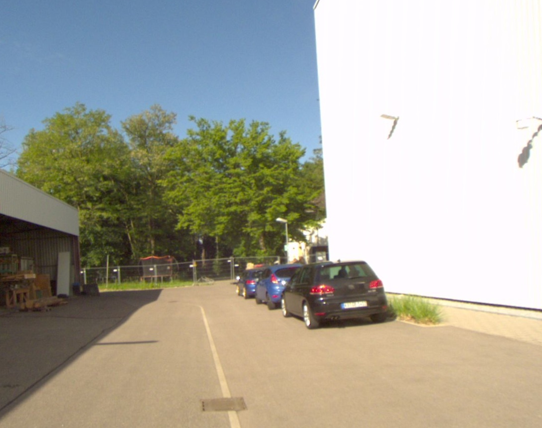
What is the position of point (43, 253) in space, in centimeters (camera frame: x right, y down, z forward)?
(-1497, 247, 2742)

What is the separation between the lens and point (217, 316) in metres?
15.2

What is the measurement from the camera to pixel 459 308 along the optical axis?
12.9 m

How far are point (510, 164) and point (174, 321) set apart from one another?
967 centimetres

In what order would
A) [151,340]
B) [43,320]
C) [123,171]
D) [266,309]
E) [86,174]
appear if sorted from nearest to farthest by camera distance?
[151,340]
[43,320]
[266,309]
[86,174]
[123,171]

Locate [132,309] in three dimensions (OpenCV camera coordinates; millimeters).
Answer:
(-5688, 3812, 17356)

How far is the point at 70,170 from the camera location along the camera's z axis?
35.5 metres

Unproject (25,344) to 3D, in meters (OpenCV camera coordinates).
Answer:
(-5.68, 2.94, 9.35)

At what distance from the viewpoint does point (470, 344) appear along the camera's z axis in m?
8.22

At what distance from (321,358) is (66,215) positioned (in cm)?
2160

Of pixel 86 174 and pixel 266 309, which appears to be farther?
pixel 86 174

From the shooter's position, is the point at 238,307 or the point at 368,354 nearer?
the point at 368,354

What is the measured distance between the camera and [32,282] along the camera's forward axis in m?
20.4

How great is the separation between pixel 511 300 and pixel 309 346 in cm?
503

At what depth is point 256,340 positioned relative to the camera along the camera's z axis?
32.4ft

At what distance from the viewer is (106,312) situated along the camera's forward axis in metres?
16.3

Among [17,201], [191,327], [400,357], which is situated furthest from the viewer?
[17,201]

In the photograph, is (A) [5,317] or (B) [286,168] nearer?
(A) [5,317]

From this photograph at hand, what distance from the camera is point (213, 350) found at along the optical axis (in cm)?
922

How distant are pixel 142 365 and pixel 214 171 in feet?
108

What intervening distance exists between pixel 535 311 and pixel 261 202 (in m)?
34.1

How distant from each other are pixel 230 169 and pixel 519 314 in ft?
112

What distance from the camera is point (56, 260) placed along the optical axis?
2752 cm
